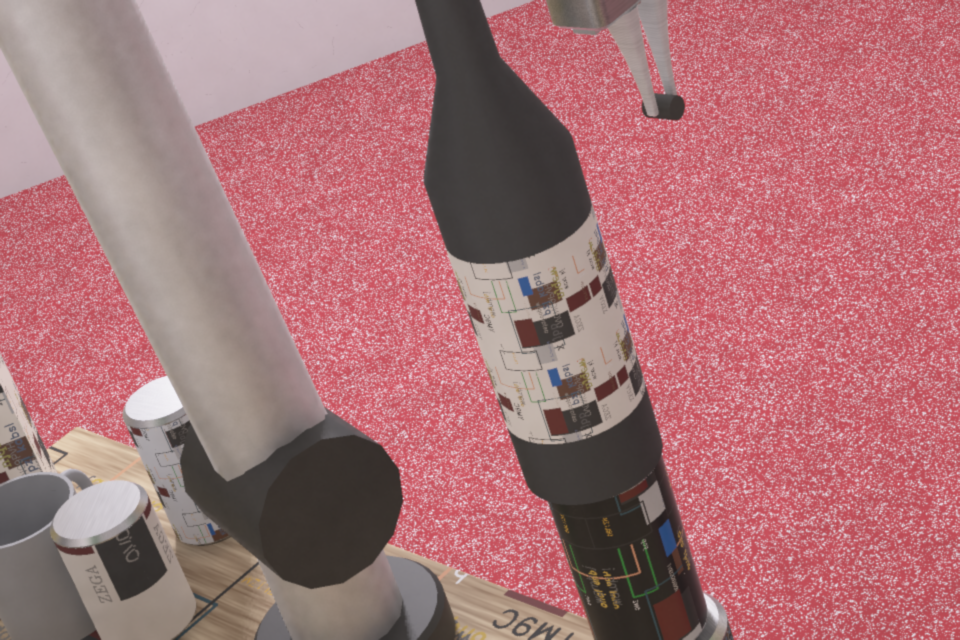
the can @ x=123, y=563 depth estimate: 1.5 m
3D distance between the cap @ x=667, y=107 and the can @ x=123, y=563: 0.5 m
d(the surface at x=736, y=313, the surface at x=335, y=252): 0.8 m
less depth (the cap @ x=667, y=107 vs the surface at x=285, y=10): The cap @ x=667, y=107
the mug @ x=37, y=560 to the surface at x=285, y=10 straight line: 2.9 m
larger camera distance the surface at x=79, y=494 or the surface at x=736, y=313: The surface at x=736, y=313
